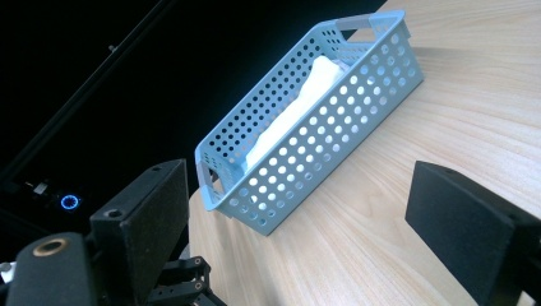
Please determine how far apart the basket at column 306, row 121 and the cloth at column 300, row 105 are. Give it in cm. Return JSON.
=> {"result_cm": 16.0}
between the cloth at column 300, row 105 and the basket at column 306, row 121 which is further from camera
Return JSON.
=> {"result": "cloth"}
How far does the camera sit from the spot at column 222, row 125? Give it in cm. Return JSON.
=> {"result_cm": 47.1}
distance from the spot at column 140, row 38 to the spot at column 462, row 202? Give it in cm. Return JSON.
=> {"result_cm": 105.9}
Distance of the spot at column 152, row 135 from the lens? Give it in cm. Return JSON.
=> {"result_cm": 107.6}
